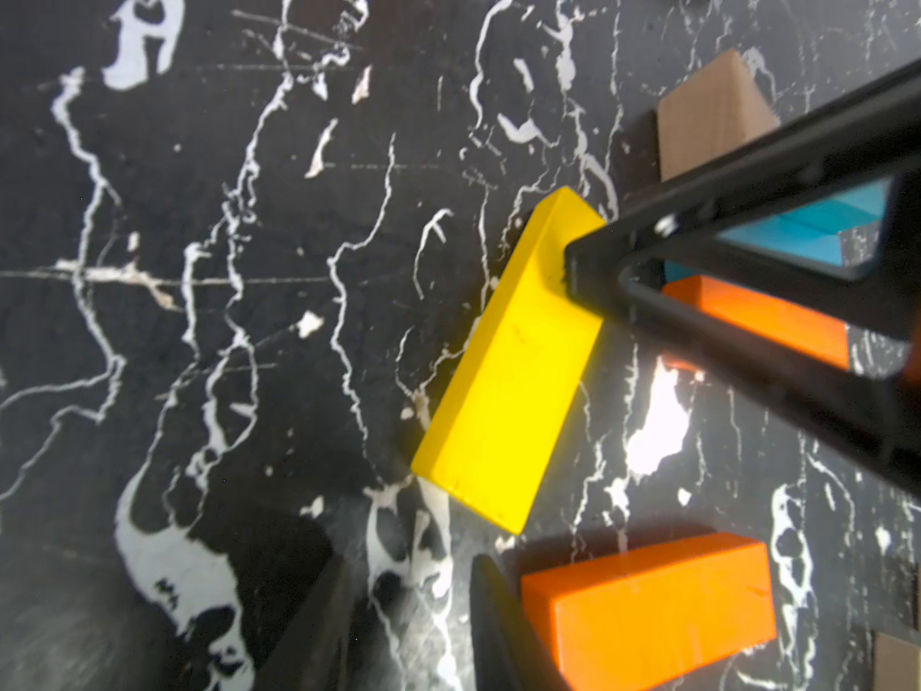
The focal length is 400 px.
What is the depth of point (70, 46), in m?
0.09
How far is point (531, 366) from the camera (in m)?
0.11
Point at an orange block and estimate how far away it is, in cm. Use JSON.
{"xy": [637, 616], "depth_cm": 11.4}
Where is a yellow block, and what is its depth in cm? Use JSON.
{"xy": [493, 431], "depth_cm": 9.9}
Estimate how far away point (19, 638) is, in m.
0.08
